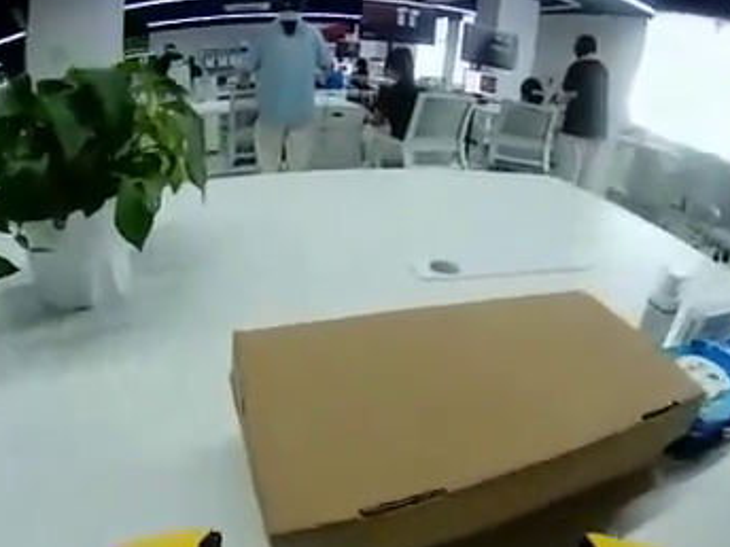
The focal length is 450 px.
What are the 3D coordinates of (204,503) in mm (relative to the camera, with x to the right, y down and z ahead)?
(-113, 152, 261)

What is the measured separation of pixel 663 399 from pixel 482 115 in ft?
11.824

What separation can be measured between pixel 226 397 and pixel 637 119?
546.1 centimetres

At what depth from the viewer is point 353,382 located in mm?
248

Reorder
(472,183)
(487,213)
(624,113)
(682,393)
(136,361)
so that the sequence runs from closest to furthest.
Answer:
(682,393)
(136,361)
(487,213)
(472,183)
(624,113)

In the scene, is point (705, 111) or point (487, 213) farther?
point (705, 111)

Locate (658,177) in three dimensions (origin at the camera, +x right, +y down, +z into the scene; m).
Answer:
(3.001, -1.112, 3.859)

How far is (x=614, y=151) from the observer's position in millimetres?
3702

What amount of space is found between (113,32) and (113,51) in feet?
0.872

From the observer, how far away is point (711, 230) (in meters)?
2.225

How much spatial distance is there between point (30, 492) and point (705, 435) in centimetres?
55.9

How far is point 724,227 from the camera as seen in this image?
230.6 cm

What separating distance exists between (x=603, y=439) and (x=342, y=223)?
593 millimetres

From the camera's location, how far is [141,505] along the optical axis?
0.828 ft

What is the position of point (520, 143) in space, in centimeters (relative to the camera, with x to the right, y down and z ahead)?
(115.5, -101.8, 315.8)

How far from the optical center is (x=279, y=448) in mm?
201

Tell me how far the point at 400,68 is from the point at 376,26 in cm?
57.2

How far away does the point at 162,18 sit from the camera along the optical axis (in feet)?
17.496

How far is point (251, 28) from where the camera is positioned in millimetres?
5836

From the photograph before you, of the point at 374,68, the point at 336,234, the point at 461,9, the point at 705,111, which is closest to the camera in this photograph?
the point at 336,234

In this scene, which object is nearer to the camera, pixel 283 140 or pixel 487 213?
pixel 487 213

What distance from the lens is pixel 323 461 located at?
19.6cm

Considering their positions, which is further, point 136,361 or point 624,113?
point 624,113
